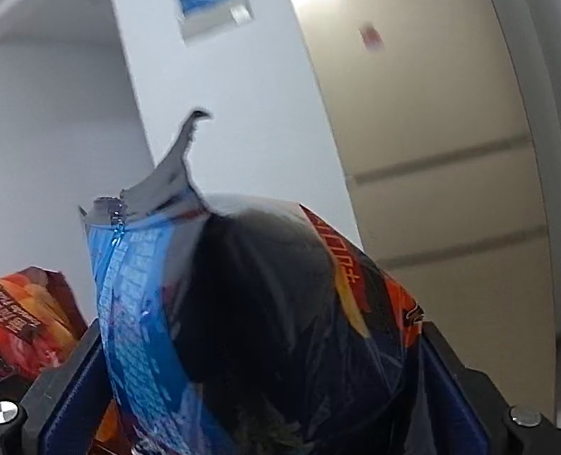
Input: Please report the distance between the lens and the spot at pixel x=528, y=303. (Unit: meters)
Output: 1.082 metres
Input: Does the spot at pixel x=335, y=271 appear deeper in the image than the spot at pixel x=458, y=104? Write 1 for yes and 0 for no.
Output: 0
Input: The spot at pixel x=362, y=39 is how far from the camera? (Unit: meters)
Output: 1.054 metres
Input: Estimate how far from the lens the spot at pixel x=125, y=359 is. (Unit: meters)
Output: 0.074 metres
